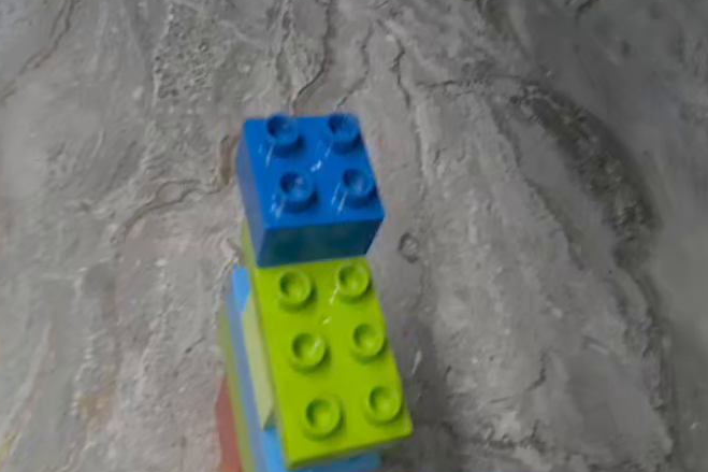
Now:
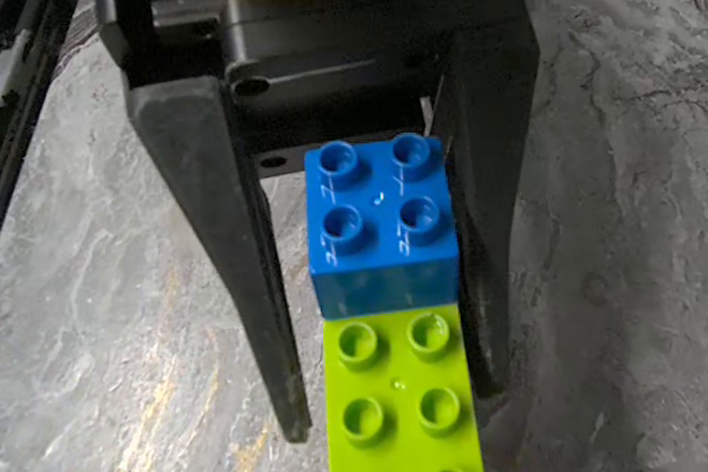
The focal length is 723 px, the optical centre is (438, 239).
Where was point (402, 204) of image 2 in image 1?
[342, 172]
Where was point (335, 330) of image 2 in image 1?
[272, 276]
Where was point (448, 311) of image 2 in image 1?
[362, 261]
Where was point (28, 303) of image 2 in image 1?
out of view
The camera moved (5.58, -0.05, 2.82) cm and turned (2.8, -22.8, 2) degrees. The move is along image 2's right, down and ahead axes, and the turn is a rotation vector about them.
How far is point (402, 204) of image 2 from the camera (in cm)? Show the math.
Same point in image 1: (342, 172)
Lens distortion: small
Corrected for the turn = (342, 172) rotated by (-2.8, 22.8, -2) degrees = (633, 205)
Shift in x = 633 - 402 = 231 px
Pixels from centre = 633 - 438 = 195 px
Depth = (focal length * move right - pixels from centre * move ahead) / shift = (723 * 5.58 - 195 * 2.82) / 231 = (4034.34 - 549.9) / 231 = 3484.44 / 231 = 15.1 cm
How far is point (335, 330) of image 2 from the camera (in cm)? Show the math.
Same point in image 1: (272, 276)
Lens distortion: small
Corrected for the turn = (272, 276) rotated by (-2.8, 22.8, -2) degrees = (566, 312)
Shift in x = 566 - 335 = 231 px
Pixels from centre = 566 - 438 = 128 px
Depth = (focal length * move right - pixels from centre * move ahead) / shift = (723 * 5.58 - 128 * 2.82) / 231 = (4034.34 - 360.96) / 231 = 3673.38 / 231 = 15.9 cm
